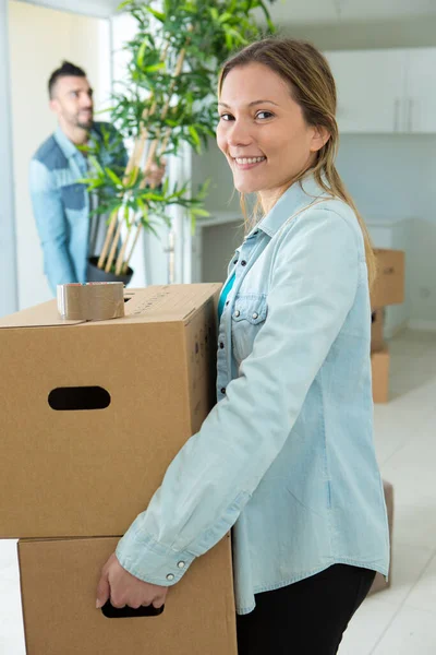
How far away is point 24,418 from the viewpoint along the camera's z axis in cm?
106

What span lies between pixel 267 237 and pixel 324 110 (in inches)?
8.4

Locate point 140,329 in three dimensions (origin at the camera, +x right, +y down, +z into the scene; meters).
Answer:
(-0.10, 0.00, 1.03)

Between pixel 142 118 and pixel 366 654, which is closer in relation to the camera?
pixel 366 654

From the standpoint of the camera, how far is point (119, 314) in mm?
1106

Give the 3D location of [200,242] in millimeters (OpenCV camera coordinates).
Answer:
(-135, -635, 5941)

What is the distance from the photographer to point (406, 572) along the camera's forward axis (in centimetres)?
285

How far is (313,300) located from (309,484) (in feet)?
0.90

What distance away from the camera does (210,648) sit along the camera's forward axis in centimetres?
111

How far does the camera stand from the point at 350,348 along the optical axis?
1.14 metres

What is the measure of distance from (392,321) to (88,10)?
3.65 meters

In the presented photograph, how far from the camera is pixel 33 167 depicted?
4.41 metres

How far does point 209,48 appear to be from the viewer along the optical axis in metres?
4.51

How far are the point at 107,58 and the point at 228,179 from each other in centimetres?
269

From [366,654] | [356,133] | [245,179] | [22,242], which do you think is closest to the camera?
[245,179]

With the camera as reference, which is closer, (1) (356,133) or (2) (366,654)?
(2) (366,654)

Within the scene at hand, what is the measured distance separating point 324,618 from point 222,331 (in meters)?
0.45

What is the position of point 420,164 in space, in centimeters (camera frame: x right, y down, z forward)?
(178, -144, 696)

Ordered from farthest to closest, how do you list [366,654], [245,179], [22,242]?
[22,242] > [366,654] > [245,179]

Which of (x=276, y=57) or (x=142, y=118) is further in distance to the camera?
(x=142, y=118)

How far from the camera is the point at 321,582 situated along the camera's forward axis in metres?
1.14

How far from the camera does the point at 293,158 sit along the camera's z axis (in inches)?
48.5

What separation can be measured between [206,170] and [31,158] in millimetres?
3333
